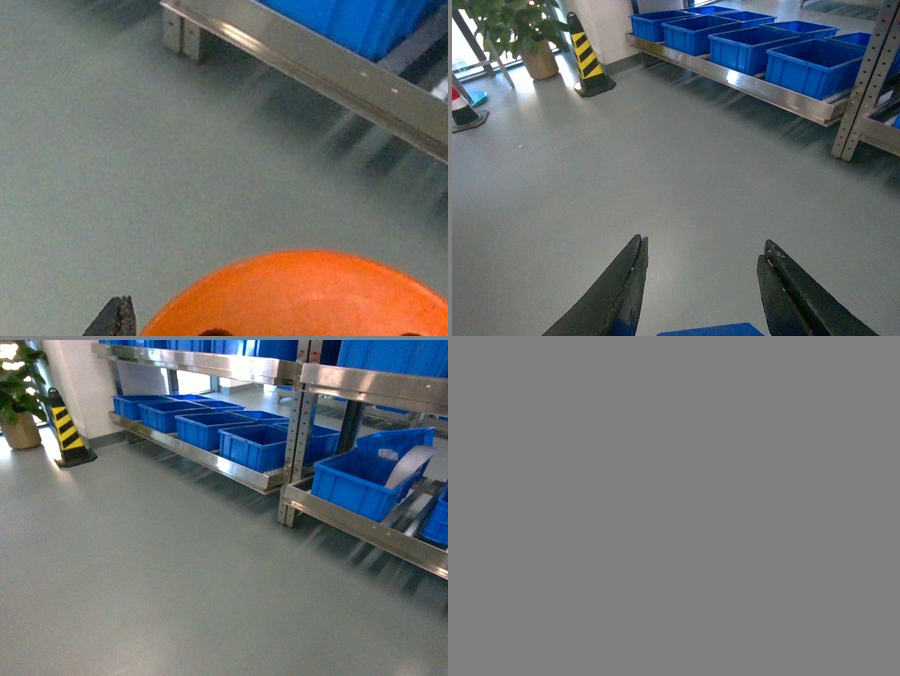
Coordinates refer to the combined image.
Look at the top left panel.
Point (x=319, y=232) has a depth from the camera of 1.3 metres.
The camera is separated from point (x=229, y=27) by 1.2 metres.
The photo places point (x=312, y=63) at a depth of 1.1 metres.
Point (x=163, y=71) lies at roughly 1.5 metres from the camera.
